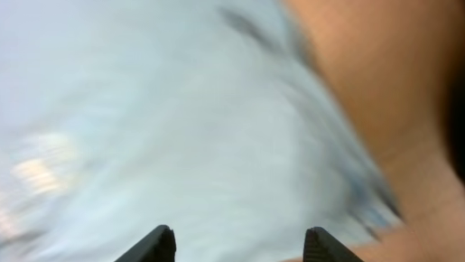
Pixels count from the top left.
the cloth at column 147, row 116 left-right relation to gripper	left
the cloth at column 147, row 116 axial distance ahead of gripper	14.6 centimetres
